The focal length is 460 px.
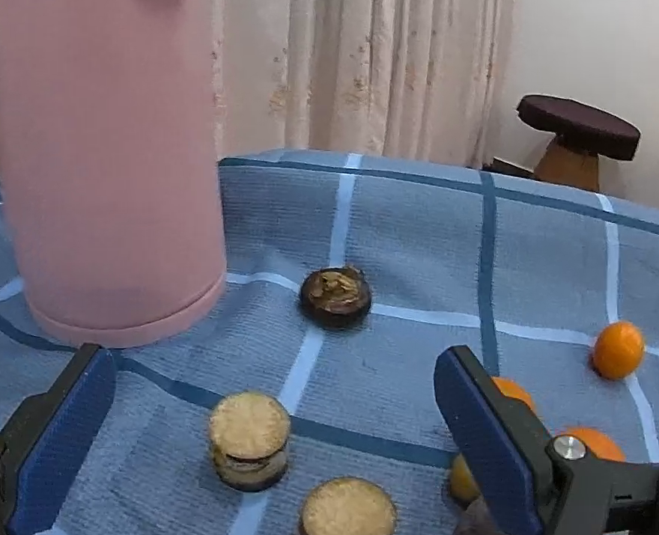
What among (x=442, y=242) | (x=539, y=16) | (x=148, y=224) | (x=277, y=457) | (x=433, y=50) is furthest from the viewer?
(x=539, y=16)

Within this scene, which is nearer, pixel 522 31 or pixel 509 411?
pixel 509 411

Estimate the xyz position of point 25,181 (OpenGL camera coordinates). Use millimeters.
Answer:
(-148, 40, -187)

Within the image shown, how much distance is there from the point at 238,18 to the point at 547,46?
1.946 metres

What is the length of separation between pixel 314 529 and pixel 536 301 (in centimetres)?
22.4

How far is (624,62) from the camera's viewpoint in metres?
1.909

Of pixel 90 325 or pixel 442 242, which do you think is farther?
pixel 442 242

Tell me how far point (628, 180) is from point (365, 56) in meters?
1.850

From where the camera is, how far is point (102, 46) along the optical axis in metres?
0.162

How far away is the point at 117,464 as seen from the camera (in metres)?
0.177

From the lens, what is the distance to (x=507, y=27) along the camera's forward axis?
2.071m

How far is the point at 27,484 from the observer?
5.9 cm

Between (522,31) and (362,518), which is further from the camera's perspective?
(522,31)

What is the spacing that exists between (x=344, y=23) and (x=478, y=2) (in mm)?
1028

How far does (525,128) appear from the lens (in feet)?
7.934

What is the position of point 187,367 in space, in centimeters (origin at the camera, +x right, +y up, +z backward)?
(-7.5, -5.5, -23.6)

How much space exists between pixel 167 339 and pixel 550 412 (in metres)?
0.220

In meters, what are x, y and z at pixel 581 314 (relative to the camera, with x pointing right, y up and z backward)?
(0.180, -0.036, -0.292)

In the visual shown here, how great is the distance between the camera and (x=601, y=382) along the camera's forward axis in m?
0.246

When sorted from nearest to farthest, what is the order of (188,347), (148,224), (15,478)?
(15,478), (148,224), (188,347)

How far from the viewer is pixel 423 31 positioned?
1.527m

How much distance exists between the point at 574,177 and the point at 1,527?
222.9 centimetres

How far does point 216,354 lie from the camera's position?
0.809ft
